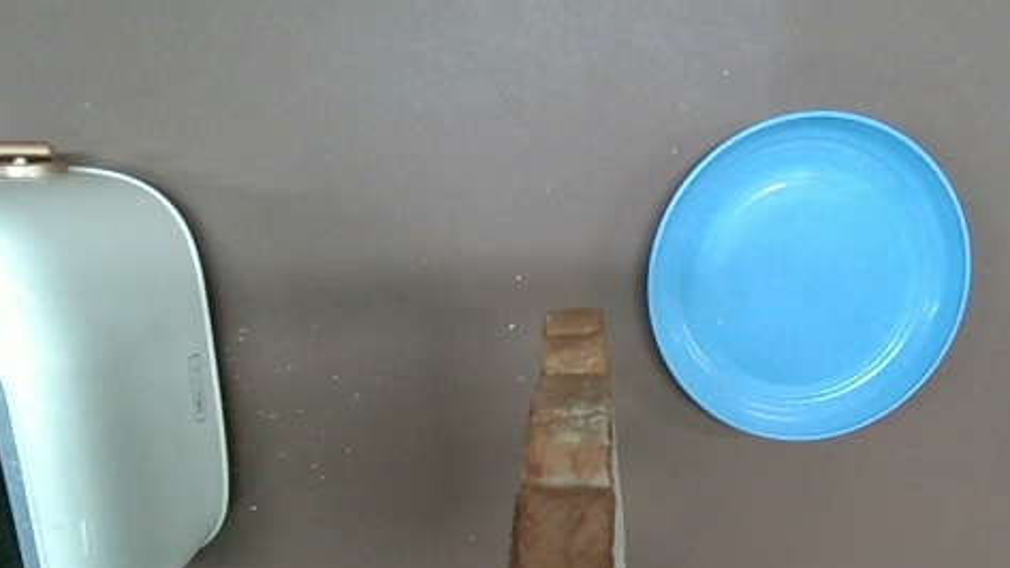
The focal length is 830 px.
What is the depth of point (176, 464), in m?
0.426
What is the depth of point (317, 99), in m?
0.458
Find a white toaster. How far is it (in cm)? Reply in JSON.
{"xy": [82, 485], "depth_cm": 34.7}
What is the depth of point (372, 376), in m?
0.503
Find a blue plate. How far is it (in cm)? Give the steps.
Location: (812, 250)
Edges: (809, 114), (809, 438)
Size in the image = 438 - 114 = 324 px
Real size ≈ 19.8 cm
Depth = focal length × real size / size in the image = 830 × 19.8 / 324 = 50.7 cm
